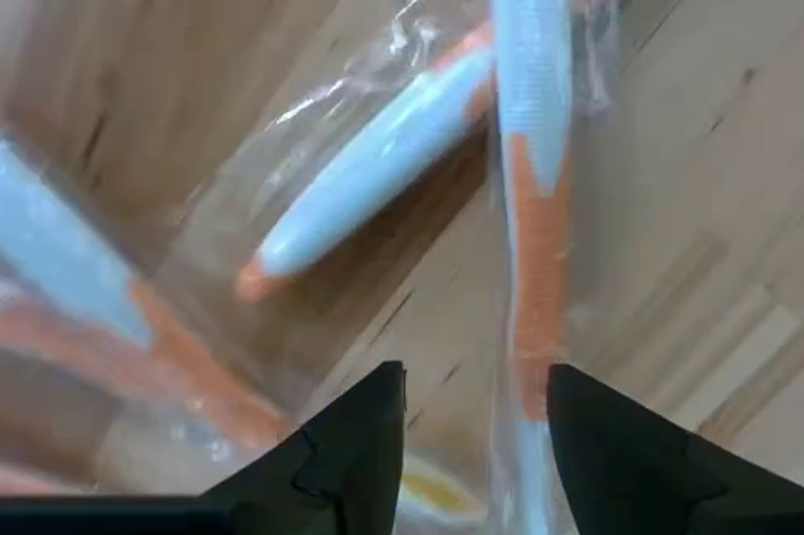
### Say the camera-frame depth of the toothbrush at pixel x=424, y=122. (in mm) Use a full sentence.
Looking through the camera, the toothbrush at pixel x=424, y=122 is about 104 millimetres away.

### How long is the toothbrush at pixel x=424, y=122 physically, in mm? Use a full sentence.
The physical length of the toothbrush at pixel x=424, y=122 comes to roughly 71 millimetres.

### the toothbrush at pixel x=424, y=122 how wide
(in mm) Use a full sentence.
The breadth of the toothbrush at pixel x=424, y=122 is about 14 millimetres.

